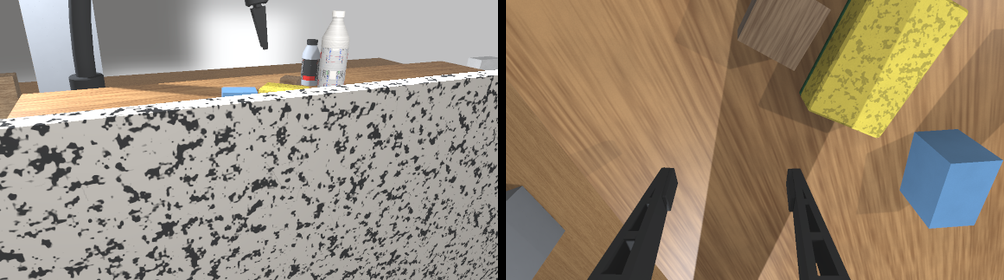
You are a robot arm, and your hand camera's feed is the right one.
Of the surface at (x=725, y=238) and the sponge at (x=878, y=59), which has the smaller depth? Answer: sponge at (x=878, y=59)
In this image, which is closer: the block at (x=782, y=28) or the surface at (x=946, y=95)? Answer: block at (x=782, y=28)
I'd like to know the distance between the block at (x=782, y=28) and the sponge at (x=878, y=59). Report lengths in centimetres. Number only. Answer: 7.4
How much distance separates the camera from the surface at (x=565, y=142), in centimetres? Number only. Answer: 26.5
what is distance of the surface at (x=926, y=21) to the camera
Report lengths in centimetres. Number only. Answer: 19.4
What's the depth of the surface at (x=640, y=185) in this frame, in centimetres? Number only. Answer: 29.3
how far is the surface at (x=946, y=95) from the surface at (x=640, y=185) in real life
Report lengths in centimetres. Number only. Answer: 30.3
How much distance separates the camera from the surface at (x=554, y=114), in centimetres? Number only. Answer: 25.1
